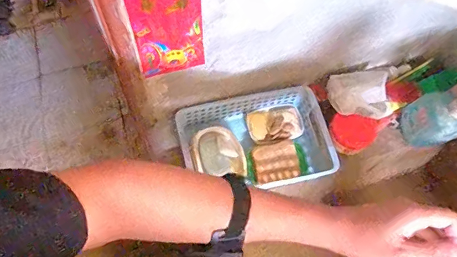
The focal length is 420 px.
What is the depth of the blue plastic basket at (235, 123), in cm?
78.8
